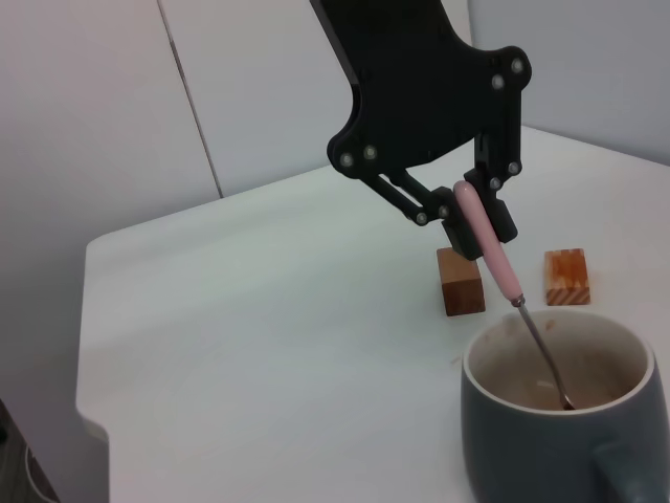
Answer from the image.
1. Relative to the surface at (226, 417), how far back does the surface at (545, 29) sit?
Approx. 33.3 centimetres
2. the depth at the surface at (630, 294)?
Approx. 46.7 centimetres
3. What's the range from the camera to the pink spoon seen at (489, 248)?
Approx. 28.6 centimetres
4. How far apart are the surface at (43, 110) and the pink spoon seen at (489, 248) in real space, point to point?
Approx. 64.9 centimetres
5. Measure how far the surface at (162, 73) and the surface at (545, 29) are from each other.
Approx. 46.6 centimetres
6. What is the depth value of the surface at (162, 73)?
Approx. 78.3 centimetres
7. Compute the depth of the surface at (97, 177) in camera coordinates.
Approx. 80.4 centimetres
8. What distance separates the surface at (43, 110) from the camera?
Approx. 75.4 centimetres
